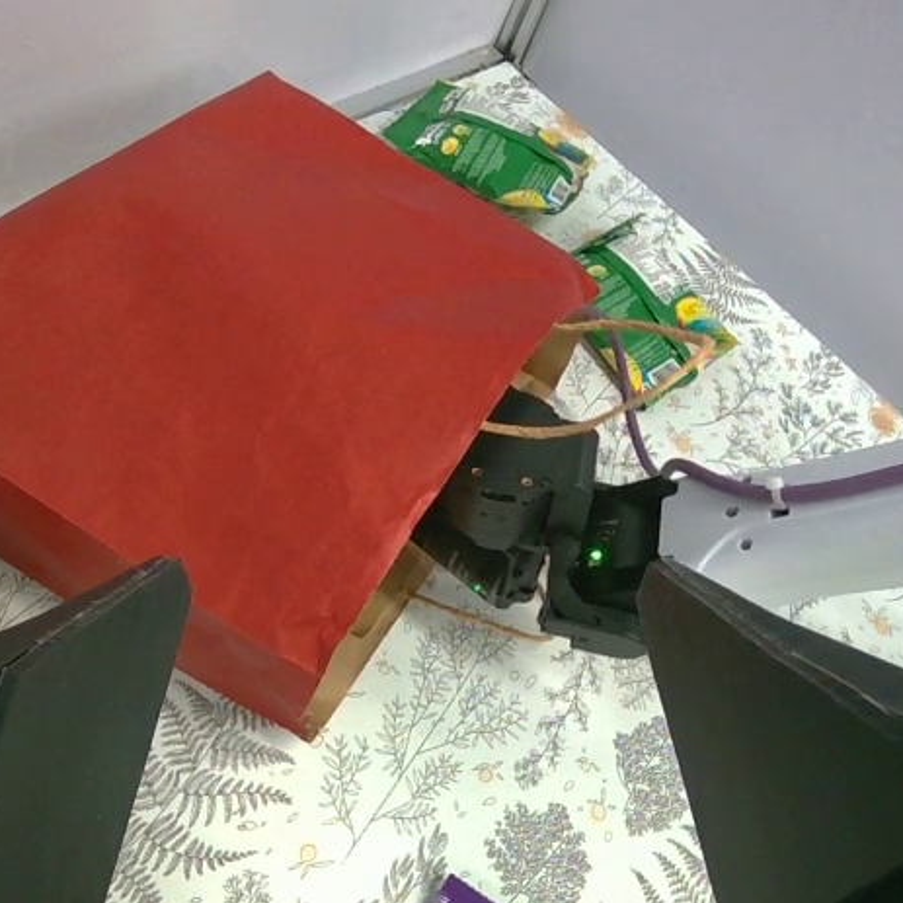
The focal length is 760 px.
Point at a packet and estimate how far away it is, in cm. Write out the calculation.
Location: (510, 160)
Edge pixels: (408, 110), (576, 192)
Size in pixels = sqrt((576 - 408)**2 + (192 - 110)**2) = 187 px
Actual size ~ 16.5 cm
Depth = focal length * actual size / size in pixels = 760 * 16.5 / 187 = 67.1 cm
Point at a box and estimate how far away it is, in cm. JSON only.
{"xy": [227, 352], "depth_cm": 33.2}
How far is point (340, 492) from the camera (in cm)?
30.4
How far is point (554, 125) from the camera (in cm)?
75.0
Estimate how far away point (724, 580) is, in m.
0.33
